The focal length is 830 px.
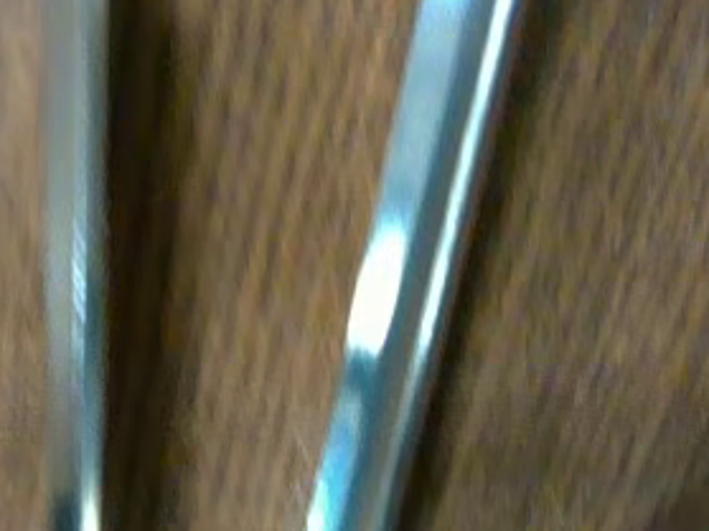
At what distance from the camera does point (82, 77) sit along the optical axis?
0.077 m

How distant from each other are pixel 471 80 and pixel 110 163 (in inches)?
1.39

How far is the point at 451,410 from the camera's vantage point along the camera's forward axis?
3.60 inches

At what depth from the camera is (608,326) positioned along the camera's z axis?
0.092 meters

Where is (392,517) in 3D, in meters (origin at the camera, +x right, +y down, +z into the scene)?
(0.004, 0.028, 0.094)

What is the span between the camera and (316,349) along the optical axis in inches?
3.44

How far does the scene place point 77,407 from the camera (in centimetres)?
8.4

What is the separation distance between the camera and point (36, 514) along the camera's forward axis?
8.6cm

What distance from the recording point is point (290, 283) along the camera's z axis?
8.5cm

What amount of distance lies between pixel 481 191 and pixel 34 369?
49 millimetres

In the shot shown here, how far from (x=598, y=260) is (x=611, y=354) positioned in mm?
11

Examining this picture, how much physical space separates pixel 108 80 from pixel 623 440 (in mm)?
67

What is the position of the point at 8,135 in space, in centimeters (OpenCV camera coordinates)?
(-3.3, -1.3, 7.7)

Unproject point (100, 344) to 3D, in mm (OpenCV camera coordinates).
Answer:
(-27, 8, 83)

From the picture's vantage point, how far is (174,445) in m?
0.087

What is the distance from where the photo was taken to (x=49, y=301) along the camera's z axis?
0.081 metres
